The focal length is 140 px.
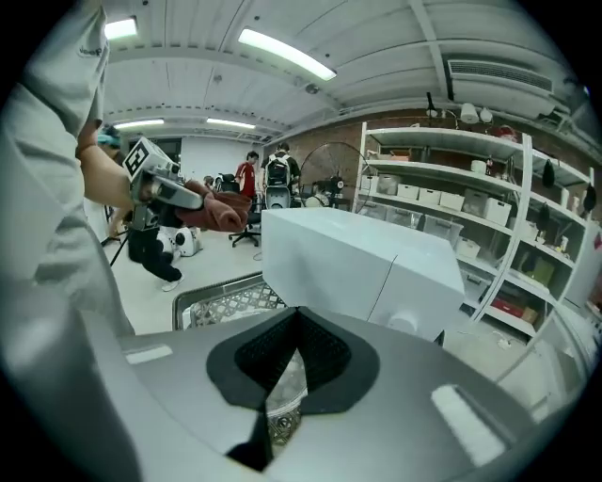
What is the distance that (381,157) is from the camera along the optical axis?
1.582m

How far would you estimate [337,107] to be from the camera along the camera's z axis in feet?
7.333

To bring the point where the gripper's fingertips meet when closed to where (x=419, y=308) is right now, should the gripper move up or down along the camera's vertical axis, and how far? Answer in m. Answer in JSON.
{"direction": "down", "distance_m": 0.031}

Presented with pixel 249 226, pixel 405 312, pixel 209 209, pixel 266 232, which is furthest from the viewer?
pixel 249 226

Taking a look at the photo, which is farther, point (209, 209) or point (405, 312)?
point (209, 209)

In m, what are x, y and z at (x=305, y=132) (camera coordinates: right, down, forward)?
(0.166, -2.769, 3.250)

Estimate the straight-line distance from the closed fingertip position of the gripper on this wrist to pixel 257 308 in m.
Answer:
0.349

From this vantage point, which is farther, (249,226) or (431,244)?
(249,226)

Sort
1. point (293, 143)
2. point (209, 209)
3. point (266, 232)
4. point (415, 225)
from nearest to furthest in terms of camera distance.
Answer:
point (209, 209) → point (266, 232) → point (415, 225) → point (293, 143)

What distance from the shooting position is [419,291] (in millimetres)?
127

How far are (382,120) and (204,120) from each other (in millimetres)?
4376

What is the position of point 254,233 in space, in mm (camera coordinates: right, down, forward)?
(-783, -55, 2431)

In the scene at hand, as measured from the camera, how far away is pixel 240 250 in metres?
2.103

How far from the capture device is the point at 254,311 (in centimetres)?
37.0

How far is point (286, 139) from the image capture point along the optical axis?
12.762 feet

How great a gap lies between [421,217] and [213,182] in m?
4.029

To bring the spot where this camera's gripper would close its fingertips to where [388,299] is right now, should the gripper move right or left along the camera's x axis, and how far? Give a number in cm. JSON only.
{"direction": "right", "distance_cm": 12.4}

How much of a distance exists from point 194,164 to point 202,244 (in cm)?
359.0

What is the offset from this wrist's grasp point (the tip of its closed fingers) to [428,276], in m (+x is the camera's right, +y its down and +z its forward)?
(0.151, -0.009, 0.016)

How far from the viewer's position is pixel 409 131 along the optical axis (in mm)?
1164

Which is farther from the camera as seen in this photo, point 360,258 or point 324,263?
point 324,263

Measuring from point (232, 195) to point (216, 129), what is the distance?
16.061 ft

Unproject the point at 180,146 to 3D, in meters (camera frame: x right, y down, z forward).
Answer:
(-3.916, -2.992, 3.369)

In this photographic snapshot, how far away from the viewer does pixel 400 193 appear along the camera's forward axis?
1.442 m

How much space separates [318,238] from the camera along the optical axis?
0.810 ft

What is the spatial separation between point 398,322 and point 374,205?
1904 millimetres

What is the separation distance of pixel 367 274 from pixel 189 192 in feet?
0.987
